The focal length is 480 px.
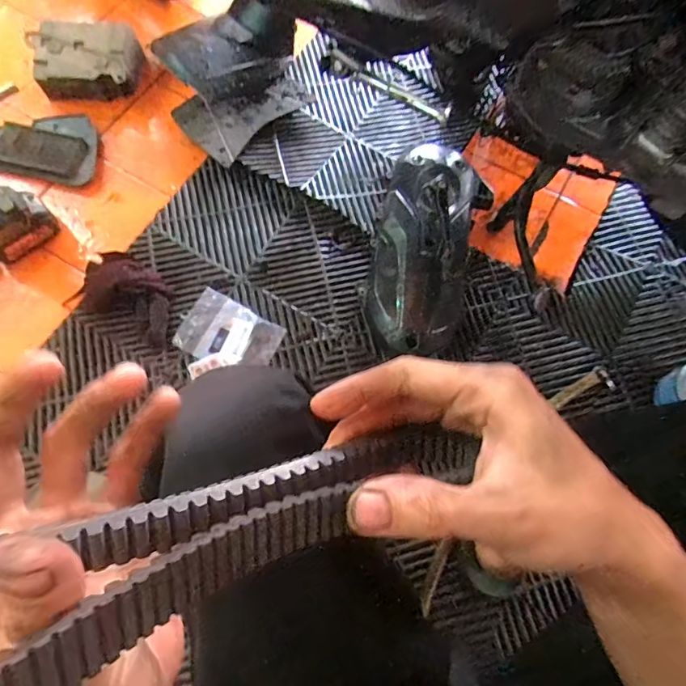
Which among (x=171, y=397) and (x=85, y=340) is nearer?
(x=171, y=397)

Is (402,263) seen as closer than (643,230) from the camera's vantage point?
Yes

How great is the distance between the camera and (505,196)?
0.870 meters

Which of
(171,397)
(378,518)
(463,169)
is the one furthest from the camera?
(463,169)

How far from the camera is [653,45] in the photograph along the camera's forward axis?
52.5 cm

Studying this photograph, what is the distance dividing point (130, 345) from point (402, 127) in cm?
64.8

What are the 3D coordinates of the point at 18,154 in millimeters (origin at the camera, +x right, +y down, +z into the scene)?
(-580, -337, 860)

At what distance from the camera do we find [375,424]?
0.804 ft

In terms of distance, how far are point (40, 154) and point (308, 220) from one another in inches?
19.52

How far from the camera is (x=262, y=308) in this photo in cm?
81.2

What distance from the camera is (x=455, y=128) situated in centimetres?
90.3

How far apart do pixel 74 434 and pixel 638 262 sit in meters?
0.947

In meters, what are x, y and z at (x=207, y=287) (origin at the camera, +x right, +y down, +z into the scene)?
(-0.227, -0.093, 0.806)

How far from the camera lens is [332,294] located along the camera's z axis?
81.9 centimetres

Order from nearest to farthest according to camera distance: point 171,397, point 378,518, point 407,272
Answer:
point 378,518, point 171,397, point 407,272

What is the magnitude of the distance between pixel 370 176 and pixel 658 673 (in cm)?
82.4

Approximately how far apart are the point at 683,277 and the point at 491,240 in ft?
1.151

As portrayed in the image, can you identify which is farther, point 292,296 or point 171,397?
point 292,296

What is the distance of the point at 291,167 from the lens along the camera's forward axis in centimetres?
89.1

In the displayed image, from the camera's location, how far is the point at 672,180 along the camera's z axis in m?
0.658

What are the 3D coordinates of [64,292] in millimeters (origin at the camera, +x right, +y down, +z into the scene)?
(-485, -88, 839)

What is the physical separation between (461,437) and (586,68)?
1.861 ft

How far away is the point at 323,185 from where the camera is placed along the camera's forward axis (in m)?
0.886
